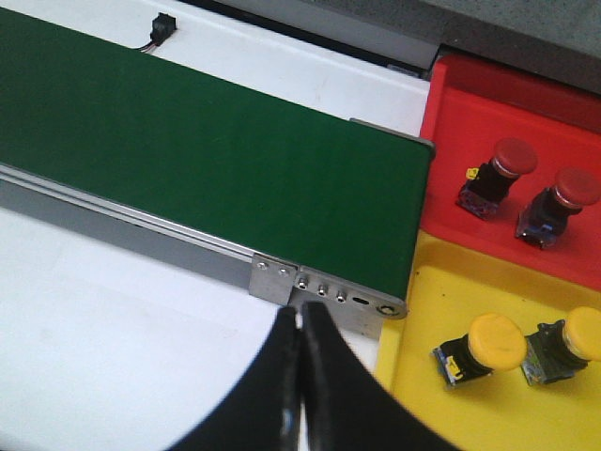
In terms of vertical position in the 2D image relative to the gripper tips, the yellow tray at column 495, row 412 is further down.
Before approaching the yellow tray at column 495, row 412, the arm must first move 143 millimeters right and 189 millimeters down.
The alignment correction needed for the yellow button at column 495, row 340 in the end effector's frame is 122 millimeters right and 109 millimeters down.
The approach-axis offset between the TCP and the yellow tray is 177 millimeters.
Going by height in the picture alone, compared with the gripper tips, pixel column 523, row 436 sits lower.
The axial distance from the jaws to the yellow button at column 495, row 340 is 153 millimeters.
